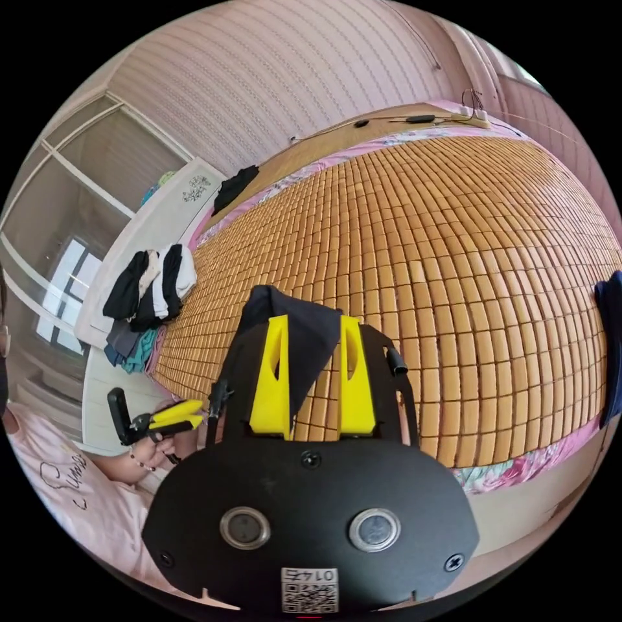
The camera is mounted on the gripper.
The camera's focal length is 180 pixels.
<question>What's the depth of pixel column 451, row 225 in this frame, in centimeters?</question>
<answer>25.0 cm.</answer>
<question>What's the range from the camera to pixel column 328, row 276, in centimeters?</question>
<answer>34.9 cm.</answer>
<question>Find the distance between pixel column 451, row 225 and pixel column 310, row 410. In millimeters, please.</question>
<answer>403 mm.</answer>
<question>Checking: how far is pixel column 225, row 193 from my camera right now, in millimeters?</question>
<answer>1275 mm.</answer>
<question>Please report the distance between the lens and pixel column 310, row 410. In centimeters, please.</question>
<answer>25.9 cm.</answer>
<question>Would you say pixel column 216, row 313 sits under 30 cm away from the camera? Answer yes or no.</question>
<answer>No.</answer>
